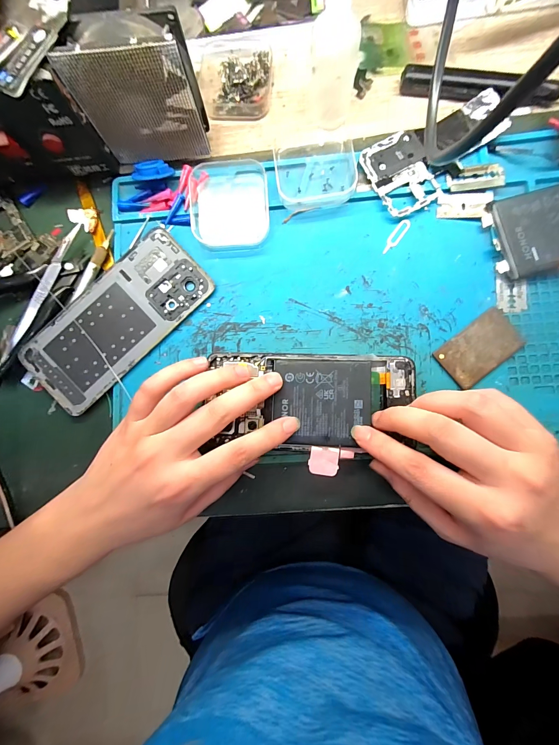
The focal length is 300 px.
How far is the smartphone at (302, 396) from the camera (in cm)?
22.9
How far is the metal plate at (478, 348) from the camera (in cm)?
23.0
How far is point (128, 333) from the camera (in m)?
0.24
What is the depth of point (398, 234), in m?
0.24
